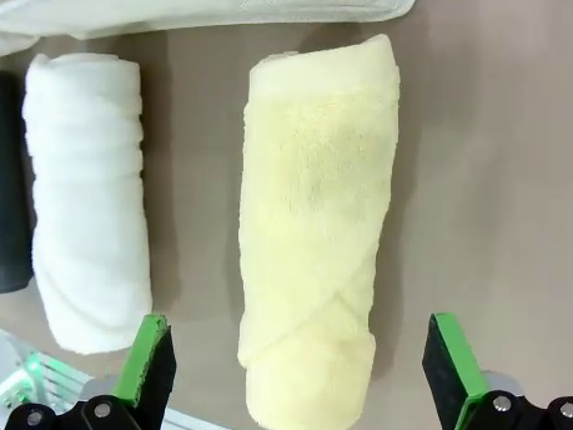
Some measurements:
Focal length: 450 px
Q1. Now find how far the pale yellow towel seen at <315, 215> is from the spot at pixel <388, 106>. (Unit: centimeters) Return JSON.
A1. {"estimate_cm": 6.2}

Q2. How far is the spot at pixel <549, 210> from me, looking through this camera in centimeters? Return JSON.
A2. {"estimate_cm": 23.2}

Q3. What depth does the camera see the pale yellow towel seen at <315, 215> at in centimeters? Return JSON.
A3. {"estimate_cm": 21.6}

